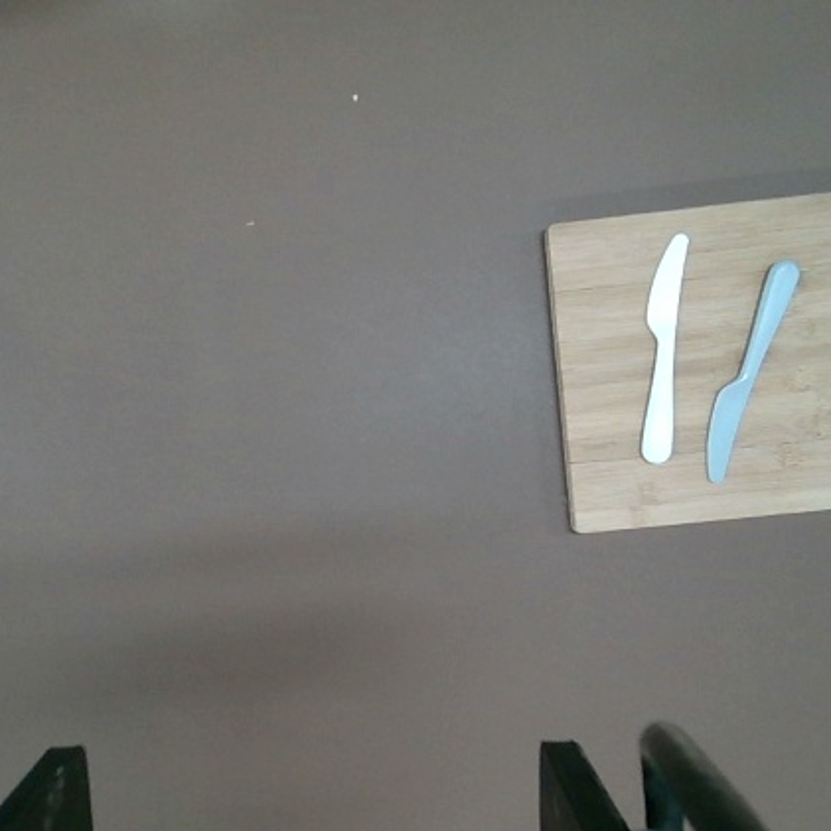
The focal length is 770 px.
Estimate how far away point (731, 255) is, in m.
0.573
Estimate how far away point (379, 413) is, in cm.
60.8
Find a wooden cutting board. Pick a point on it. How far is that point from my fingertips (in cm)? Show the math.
Where the fingertips would meet: pixel (313, 755), depth ≈ 16.4 cm
Wooden cutting board: pixel (822, 445), depth ≈ 57.9 cm
Forward = object depth − fingertip depth = 57.9 − 16.4 = 41.5 cm
Right of the fingertips ≈ 36.1 cm
Down from the fingertips ≈ -8.4 cm
Total distance = √(forward² + right² + down²) = √(41.5² + 36.1² + (-8.4)²) = 55.6 cm
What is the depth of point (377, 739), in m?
0.623
